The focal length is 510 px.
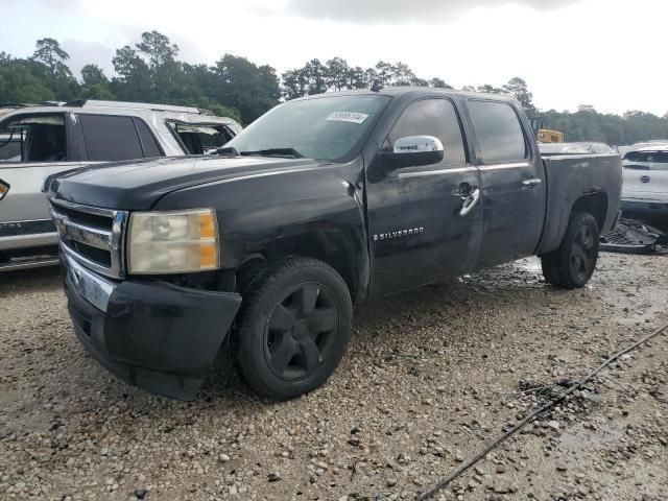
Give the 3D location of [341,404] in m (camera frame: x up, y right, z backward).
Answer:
(-0.84, 0.04, -2.80)

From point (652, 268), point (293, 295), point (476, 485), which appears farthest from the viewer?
point (652, 268)

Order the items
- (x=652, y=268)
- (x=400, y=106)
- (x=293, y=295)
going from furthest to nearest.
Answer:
(x=652, y=268)
(x=400, y=106)
(x=293, y=295)

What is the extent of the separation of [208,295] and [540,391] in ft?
6.45

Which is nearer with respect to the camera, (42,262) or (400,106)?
(400,106)

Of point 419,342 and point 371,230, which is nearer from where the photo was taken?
point 371,230

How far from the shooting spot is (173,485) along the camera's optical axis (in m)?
2.15

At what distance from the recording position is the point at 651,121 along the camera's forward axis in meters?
74.9

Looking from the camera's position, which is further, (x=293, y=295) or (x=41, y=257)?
(x=41, y=257)

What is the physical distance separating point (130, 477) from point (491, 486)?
1535mm

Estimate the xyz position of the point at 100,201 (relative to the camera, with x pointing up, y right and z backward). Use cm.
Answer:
(23, -110, -242)

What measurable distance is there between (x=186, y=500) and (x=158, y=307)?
80 cm

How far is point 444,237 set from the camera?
11.3 ft

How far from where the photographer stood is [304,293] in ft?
8.97

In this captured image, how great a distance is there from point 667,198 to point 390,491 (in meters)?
7.32

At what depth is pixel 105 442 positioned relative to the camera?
2436 millimetres

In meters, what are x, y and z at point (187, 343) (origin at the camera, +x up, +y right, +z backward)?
(-0.43, -0.67, -2.34)

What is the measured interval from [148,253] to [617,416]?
99.0 inches

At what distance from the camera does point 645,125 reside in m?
71.9

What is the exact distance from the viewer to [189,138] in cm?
680

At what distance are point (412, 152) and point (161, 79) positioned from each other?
3260 inches

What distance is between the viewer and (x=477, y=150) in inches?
148

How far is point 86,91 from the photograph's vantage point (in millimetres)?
63000
